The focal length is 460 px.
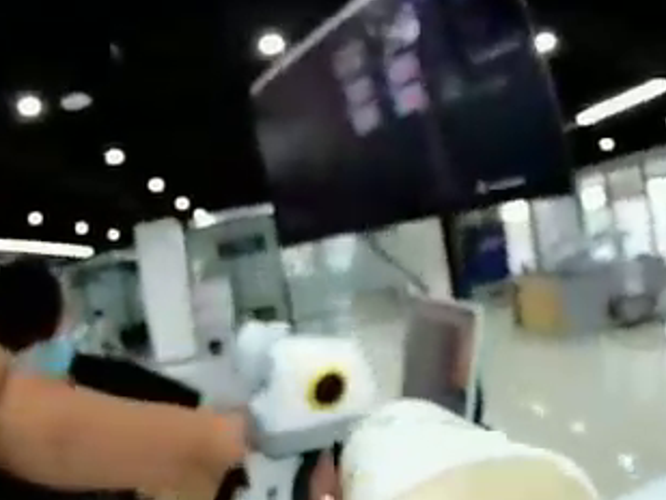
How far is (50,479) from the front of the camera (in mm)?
297

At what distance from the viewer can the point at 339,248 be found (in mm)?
7083

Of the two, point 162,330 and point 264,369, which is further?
point 162,330

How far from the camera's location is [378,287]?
698.4 centimetres

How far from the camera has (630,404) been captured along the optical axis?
9.596ft

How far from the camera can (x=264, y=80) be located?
0.85 meters

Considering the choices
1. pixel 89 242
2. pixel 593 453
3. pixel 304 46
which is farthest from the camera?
pixel 89 242

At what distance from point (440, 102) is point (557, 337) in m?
5.38

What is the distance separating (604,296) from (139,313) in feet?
22.19

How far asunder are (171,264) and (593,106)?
6.45 m

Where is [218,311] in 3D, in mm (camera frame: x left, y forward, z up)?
(1891, 7354, -982)

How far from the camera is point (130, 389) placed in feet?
3.31

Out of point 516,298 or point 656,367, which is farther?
point 516,298

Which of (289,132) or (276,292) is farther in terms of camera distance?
(276,292)

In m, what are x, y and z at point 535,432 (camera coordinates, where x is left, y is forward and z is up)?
(-1.473, 2.864, -1.262)

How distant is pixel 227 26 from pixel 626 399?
13.177 feet

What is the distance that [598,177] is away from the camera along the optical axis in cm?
550.7

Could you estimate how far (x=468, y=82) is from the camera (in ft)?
1.64

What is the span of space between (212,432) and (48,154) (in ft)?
14.36

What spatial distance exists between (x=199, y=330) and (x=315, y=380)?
7.33 m

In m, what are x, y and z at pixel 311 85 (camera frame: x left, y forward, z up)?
(0.036, 0.738, 0.281)

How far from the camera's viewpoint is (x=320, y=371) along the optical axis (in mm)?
263

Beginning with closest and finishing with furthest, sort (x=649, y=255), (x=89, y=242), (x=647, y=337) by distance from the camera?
(x=647, y=337) < (x=649, y=255) < (x=89, y=242)
